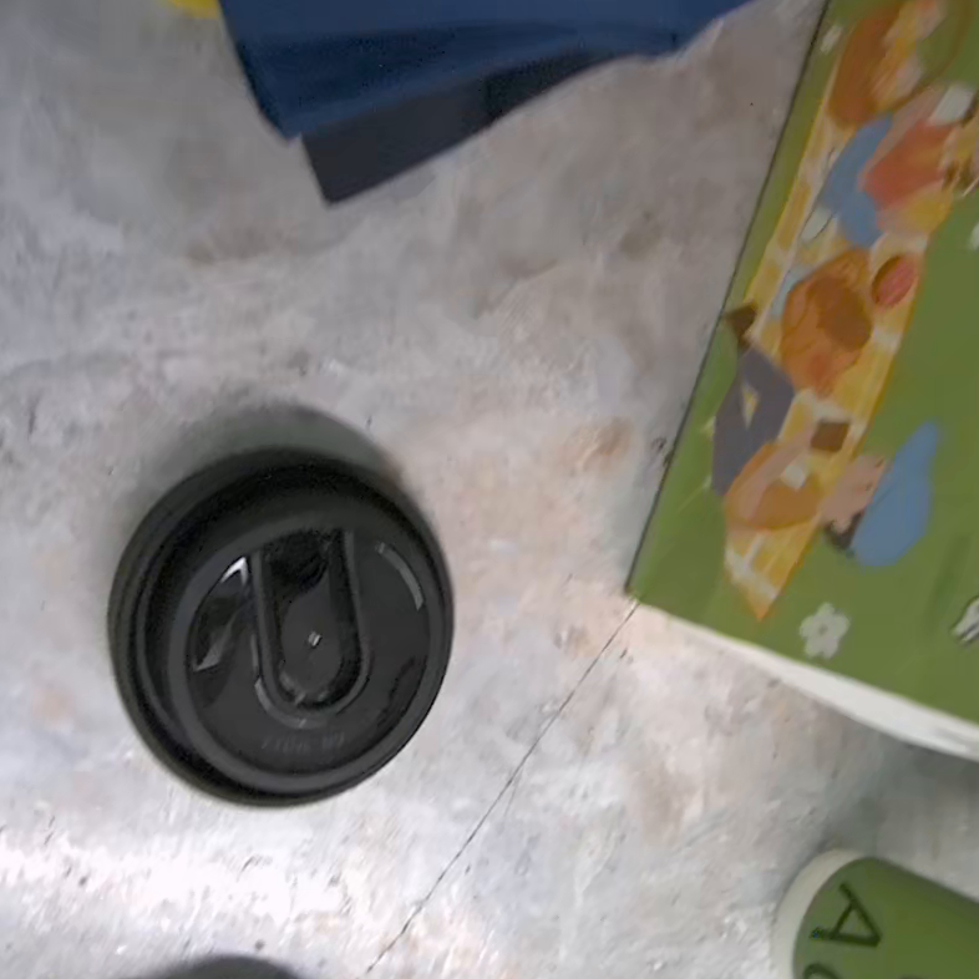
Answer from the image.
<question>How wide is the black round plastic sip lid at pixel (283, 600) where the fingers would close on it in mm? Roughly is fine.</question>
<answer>Probably around 83 mm.</answer>
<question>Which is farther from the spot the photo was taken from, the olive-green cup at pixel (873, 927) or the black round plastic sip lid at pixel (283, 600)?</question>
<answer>The olive-green cup, I'd say.</answer>
